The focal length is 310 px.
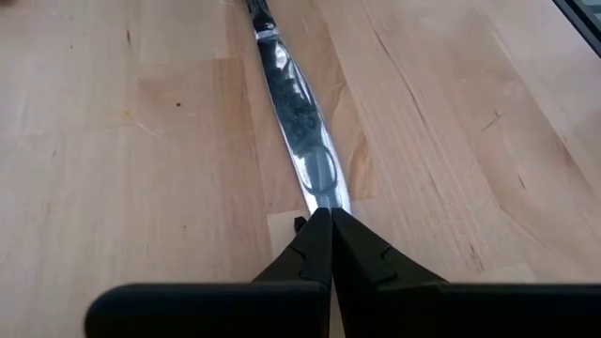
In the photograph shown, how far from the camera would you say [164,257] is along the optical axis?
112 millimetres

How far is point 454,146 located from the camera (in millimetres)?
132

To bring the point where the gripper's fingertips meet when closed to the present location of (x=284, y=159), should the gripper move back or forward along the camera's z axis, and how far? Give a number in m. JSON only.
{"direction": "forward", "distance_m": 0.020}

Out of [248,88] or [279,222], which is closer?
[279,222]

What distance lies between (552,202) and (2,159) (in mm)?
221

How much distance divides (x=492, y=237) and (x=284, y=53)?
12.1 centimetres

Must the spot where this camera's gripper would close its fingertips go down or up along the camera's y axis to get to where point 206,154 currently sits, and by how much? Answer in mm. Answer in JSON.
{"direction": "up", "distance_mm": 26}

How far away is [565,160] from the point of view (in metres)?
0.13

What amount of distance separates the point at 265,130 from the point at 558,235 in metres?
0.13

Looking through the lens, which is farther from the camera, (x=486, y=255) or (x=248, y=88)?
(x=248, y=88)

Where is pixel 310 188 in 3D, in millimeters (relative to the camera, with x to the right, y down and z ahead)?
(3, 7, 122)

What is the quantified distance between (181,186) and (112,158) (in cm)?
3.2

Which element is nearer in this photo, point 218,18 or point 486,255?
point 486,255

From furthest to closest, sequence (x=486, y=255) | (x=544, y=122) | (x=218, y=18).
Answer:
(x=218, y=18)
(x=544, y=122)
(x=486, y=255)

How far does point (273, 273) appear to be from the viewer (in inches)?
2.45

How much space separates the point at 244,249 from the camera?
115 mm

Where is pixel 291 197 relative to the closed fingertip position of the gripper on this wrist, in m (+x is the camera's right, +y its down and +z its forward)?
(-0.015, -0.009, 0.013)

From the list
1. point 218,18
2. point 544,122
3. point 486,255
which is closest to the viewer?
point 486,255

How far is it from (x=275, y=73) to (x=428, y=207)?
0.294 ft

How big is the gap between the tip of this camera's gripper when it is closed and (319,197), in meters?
0.01

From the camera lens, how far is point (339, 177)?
0.12 meters

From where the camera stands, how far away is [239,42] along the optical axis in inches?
5.98

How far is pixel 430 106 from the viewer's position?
140mm

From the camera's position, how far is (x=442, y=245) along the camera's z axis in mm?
116

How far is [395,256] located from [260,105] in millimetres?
95

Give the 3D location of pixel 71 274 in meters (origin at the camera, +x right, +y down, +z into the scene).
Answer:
(-0.082, 0.036, 0.107)

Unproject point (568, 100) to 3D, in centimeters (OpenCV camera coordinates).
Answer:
(12.3, -3.3, 13.9)
